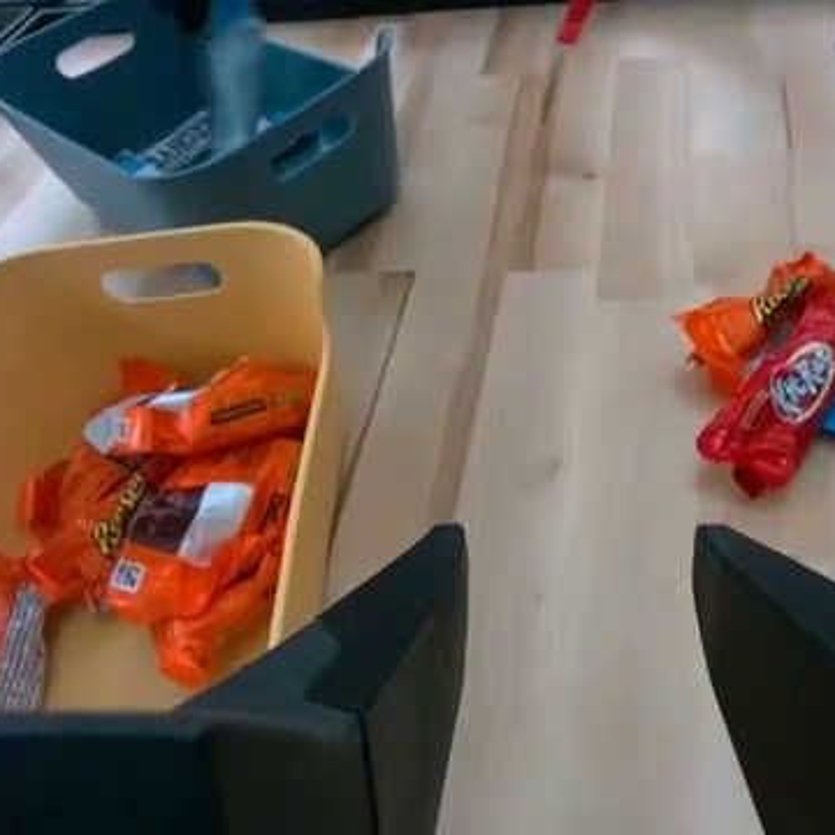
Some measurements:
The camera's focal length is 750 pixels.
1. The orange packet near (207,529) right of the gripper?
no
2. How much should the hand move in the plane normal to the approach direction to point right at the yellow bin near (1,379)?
20.3 centimeters to the left, 2.4 centimeters down
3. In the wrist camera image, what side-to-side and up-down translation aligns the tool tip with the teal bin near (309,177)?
10.4 centimeters to the left, 4.5 centimeters up
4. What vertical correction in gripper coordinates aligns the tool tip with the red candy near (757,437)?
4.0 centimeters down
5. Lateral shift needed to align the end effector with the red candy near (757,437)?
7.5 centimeters to the right
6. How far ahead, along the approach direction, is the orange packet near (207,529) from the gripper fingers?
around 11.2 centimeters
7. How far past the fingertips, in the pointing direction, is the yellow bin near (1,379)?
around 17.1 centimeters
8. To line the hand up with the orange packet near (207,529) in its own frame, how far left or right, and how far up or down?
10.7 centimeters to the left, 5.6 centimeters down
